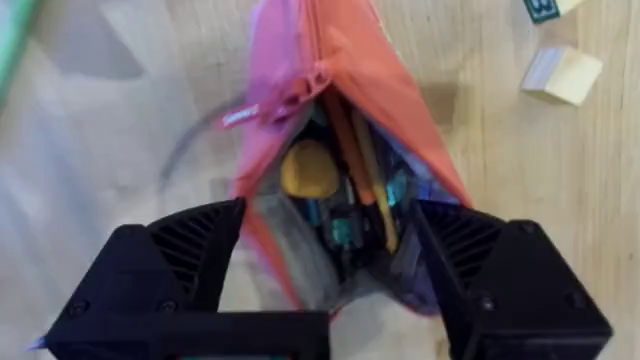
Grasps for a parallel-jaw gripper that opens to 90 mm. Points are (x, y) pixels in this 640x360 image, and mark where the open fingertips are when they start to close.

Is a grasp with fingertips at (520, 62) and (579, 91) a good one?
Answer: Yes

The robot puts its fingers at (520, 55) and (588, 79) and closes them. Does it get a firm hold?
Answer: Yes

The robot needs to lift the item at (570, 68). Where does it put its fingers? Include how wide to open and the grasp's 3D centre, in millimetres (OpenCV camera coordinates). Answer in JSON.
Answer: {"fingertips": [[504, 66], [590, 95]], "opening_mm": 69, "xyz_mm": [158, -66, 258]}

